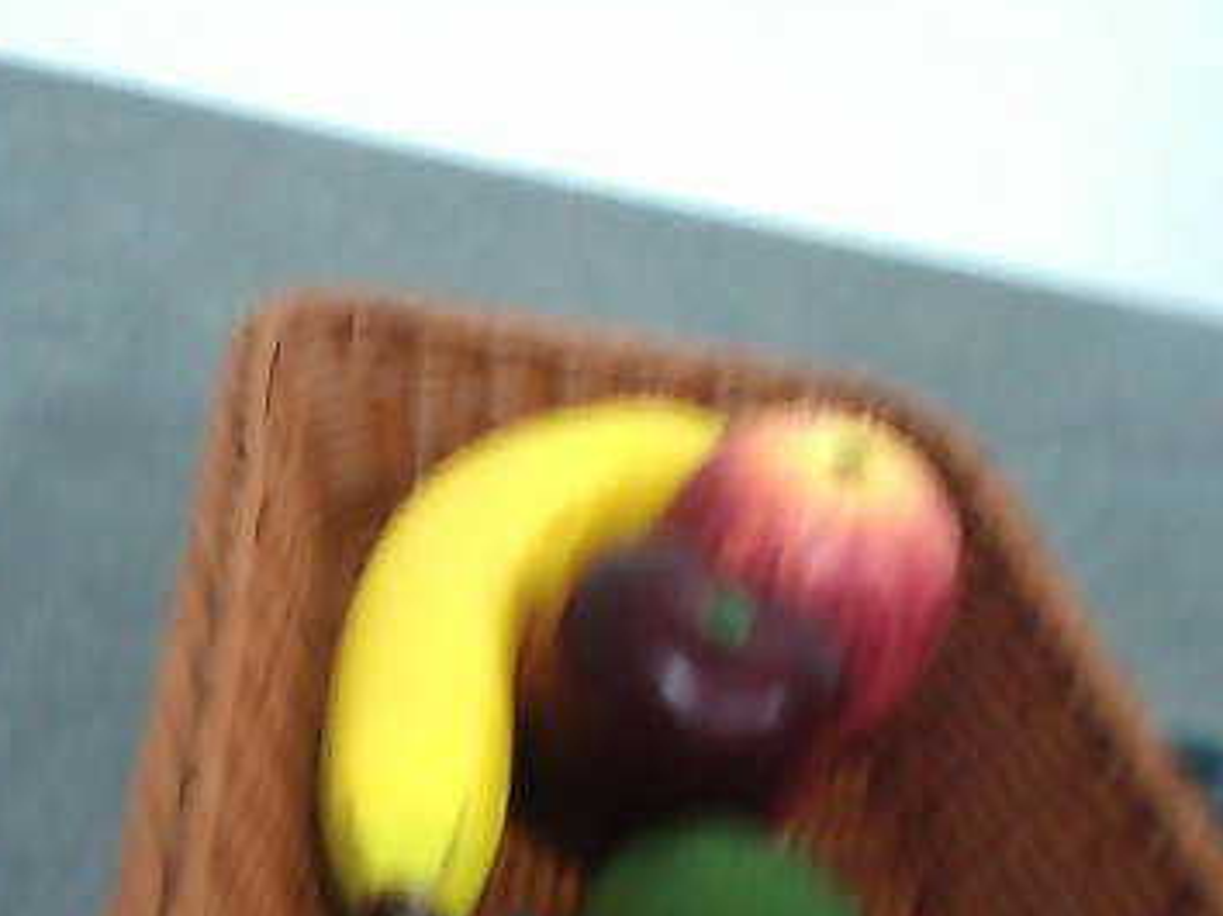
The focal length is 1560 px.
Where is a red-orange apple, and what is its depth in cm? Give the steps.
Pixel: (834, 534)
Opposite edges: (729, 427), (935, 656)
Span in the image = √((935 - 729)² + (656 - 427)²) = 308 px
Physical span ≈ 6.9 cm
Distance = focal length × physical span / span in the image = 1560 × 6.9 / 308 = 34.9 cm
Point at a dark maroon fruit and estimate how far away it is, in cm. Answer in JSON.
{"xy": [678, 689], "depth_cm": 28.9}
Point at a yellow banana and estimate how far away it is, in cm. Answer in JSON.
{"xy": [454, 644], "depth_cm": 30.5}
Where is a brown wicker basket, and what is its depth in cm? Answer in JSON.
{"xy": [1145, 907], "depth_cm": 28.4}
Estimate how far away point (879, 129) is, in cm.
70.3
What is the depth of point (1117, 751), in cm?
30.8
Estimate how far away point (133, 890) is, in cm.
22.1
